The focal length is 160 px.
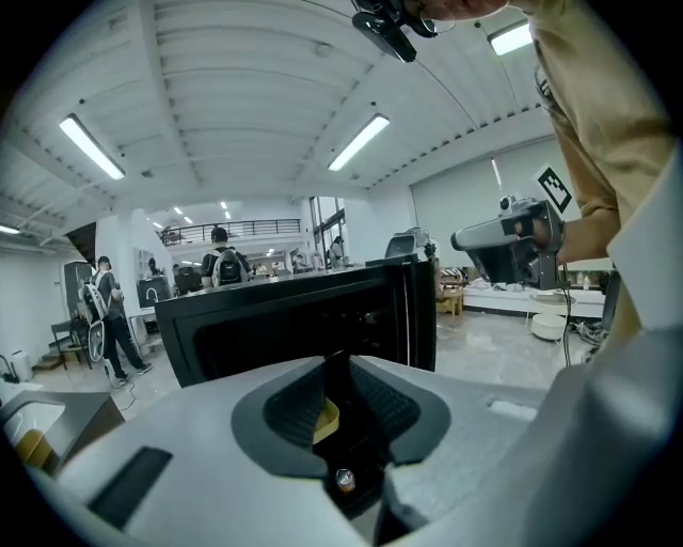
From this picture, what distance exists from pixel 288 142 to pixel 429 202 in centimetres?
287.4

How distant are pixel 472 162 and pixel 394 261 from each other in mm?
3482

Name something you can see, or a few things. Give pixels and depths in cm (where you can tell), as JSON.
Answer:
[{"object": "yellow container", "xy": [327, 420], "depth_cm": 32.2}, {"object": "fridge", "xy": [267, 311]}]

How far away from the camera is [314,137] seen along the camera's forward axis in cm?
190.8

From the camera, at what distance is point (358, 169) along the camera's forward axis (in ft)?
9.853

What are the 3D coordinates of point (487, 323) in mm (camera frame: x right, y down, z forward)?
(2089, 672, 1820)

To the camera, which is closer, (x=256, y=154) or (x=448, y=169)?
(x=256, y=154)

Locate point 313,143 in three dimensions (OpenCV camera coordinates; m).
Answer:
(-0.435, -2.026, 2.045)

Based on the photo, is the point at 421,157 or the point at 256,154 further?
the point at 421,157

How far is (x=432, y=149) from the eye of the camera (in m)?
2.337

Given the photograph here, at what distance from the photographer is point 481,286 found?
223.9cm

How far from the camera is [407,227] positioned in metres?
3.436

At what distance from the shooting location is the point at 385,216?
3.830 metres

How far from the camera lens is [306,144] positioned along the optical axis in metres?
2.037

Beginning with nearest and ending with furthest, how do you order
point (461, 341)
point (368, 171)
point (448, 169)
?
point (461, 341), point (448, 169), point (368, 171)

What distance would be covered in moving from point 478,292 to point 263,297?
10.275 ft

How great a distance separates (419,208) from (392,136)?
1.682m

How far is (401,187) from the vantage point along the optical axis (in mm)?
3264
